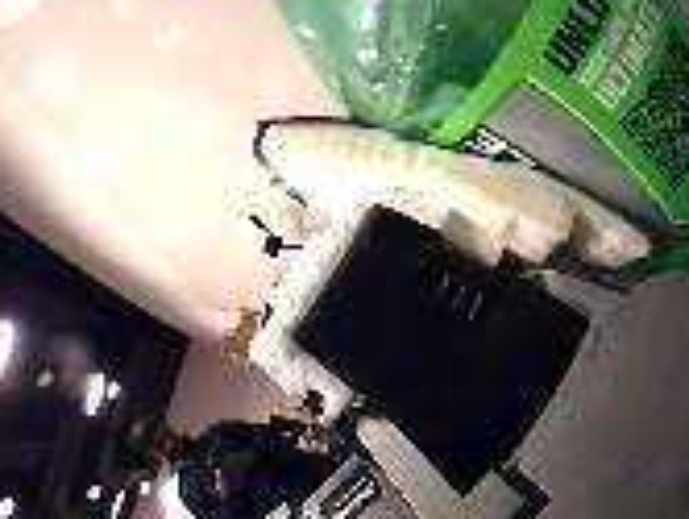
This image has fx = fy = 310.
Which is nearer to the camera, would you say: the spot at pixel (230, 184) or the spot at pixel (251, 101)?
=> The spot at pixel (251, 101) is nearer the lens.
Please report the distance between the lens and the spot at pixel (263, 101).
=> Its depth is about 0.888m.
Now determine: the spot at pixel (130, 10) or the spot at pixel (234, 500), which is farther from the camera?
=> Probably the spot at pixel (234, 500).
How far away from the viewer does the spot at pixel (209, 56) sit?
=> Around 0.734m.
